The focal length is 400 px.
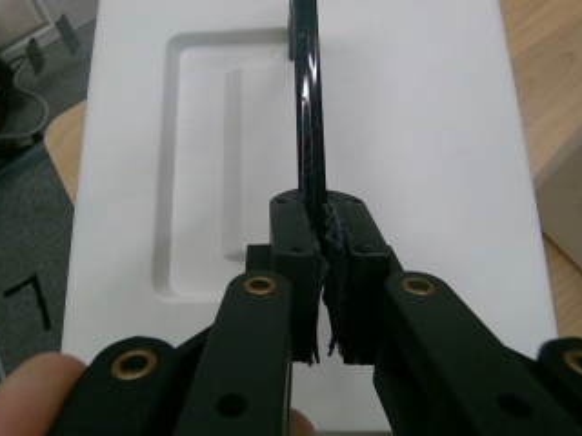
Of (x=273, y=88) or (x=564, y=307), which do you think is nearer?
(x=273, y=88)

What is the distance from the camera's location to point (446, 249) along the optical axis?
0.161m

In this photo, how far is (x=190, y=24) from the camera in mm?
198

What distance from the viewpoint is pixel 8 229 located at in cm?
112.2

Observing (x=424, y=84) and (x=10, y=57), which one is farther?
(x=10, y=57)

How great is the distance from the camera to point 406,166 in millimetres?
172

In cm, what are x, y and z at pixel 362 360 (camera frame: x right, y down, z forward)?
(1.6, 3.2, 8.9)

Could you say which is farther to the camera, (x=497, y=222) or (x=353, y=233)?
(x=497, y=222)

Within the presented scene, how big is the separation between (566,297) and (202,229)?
0.804ft

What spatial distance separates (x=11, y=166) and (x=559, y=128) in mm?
1402

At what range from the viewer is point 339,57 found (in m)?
0.187

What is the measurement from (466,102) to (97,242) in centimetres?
17.5

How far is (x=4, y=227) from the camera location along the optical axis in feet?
3.689

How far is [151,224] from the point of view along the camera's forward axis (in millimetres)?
173

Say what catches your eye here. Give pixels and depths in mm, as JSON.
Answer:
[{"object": "thin black handle", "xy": [308, 109], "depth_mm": 118}]

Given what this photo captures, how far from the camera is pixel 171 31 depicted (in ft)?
0.647

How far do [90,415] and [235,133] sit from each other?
0.153 m

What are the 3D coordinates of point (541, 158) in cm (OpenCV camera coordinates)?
(19.0, -4.5, 30.6)
